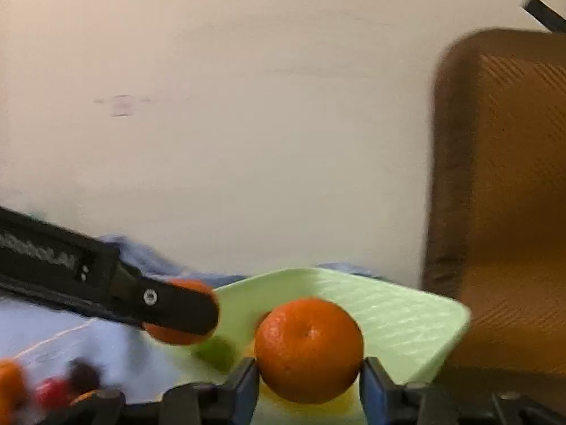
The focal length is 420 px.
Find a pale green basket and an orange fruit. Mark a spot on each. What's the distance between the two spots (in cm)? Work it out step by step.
Pale green basket: at (409, 327), depth ≈ 30.5 cm
Orange fruit: at (309, 345), depth ≈ 13.7 cm
Difference in the image plane ≈ 7.8 cm
Depth difference = 30.5 − 13.7 = 16.8 cm
Total distance = √(difference in the image plane² + depth difference²) = √(7.8² + 16.8²) = 18.5 cm
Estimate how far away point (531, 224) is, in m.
0.321
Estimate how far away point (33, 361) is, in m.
0.308
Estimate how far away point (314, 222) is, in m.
0.413
